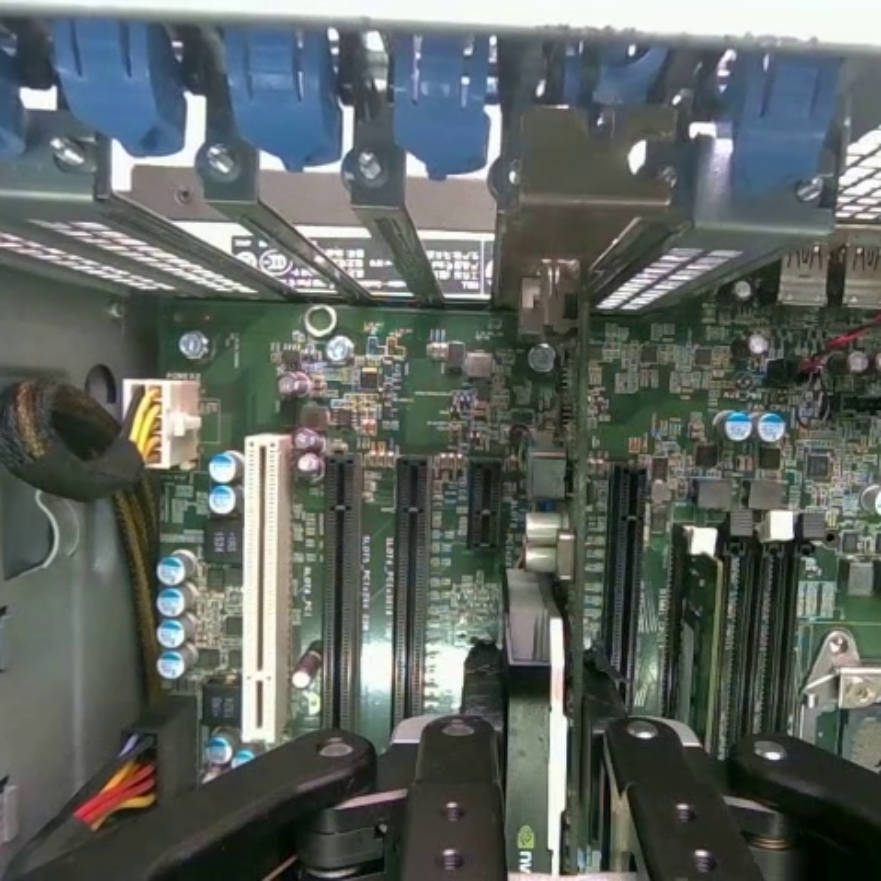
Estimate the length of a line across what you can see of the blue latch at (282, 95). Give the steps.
Physical size ~ 1.2 cm
Edges: (231, 104), (333, 87)
Apparent size = sqrt((333 - 231)**2 + (104 - 87)**2) = 103 px
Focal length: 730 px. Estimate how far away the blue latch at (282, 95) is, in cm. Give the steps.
Depth = focal length * physical size / apparent size = 730 * 1.2 / 103 = 8.5 cm
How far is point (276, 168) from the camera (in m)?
0.10
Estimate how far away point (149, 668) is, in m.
0.21
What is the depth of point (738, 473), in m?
0.21
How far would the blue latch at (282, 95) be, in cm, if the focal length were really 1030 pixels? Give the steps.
Depth = focal length * physical size / apparent size = 1030 * 1.2 / 103 = 12.0 cm
